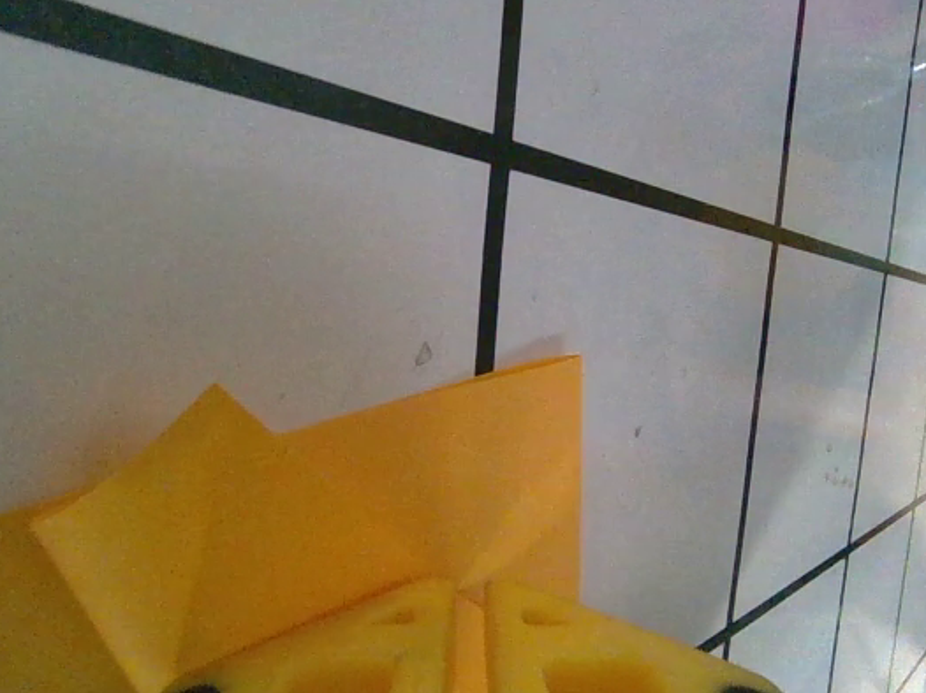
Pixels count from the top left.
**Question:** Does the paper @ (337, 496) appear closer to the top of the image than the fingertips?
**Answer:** Yes.

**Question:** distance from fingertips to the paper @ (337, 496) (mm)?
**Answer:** 28 mm.

